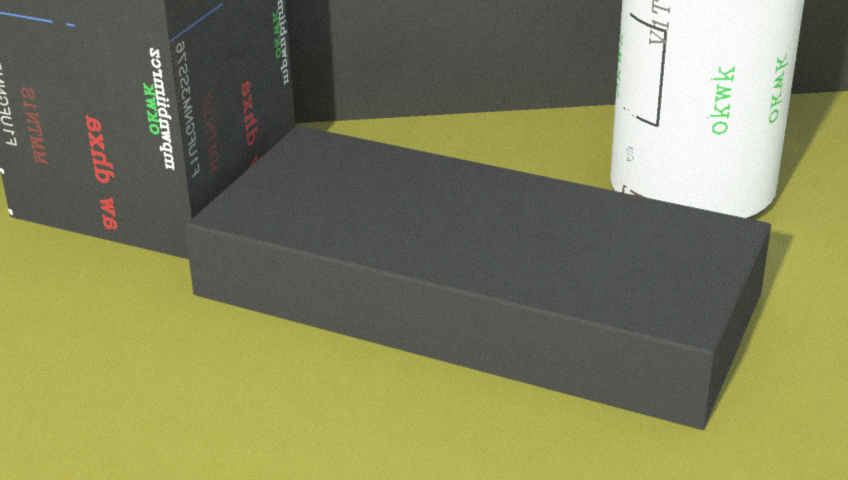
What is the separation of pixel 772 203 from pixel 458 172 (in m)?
0.11

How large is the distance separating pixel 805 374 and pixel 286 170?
0.16m

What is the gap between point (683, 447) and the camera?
338mm

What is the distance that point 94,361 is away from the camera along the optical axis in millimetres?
372

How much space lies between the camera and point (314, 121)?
48.8cm

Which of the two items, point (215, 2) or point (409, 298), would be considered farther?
point (215, 2)

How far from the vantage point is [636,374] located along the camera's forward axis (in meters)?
0.34

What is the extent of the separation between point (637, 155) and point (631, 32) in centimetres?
3.9

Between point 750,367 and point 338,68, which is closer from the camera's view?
point 750,367

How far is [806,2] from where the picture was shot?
0.48 m

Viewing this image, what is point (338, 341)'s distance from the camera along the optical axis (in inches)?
14.86

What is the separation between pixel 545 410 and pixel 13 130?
187 mm

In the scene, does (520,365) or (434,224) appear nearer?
(520,365)

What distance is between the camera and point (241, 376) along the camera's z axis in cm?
36.5

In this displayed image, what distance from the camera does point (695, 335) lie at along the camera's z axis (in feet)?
1.10

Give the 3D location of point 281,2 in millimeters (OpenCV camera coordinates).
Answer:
(-45, -75, 429)

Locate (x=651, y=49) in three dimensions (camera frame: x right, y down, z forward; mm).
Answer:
(67, -56, 395)
